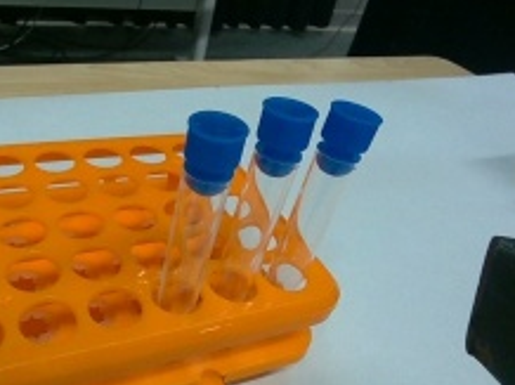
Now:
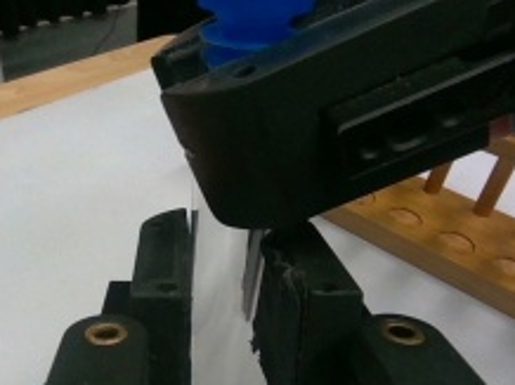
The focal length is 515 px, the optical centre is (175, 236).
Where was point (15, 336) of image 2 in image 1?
[367, 232]
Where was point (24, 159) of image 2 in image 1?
hidden
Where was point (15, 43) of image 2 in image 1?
[215, 38]
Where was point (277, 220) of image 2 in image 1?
moved
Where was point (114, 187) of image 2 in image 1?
[421, 158]
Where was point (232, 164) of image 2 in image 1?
moved
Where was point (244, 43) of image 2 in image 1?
moved
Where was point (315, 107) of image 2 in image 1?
moved
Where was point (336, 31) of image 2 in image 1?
moved
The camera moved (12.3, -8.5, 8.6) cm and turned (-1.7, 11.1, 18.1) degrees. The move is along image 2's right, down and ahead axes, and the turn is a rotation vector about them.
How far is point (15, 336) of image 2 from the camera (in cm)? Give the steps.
In image 1: (367, 232)
Lens distortion: small
Corrected for the turn = (367, 232) rotated by (1.7, -11.1, -18.1) degrees = (249, 176)
Parallax in x = 249 - 15 = 234 px
Pixels from centre = 249 - 175 = 74 px
Depth = (focal length * move right - pixels from centre * move ahead) / parallax = (515 * 12.3 - 74 * 8.6) / 234 = (6334.5 - 636.4) / 234 = 5698.1 / 234 = 24.4 cm
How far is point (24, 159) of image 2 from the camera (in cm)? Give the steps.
In image 1: hidden, so can't triangulate
Depth by eye: about 35.7 cm
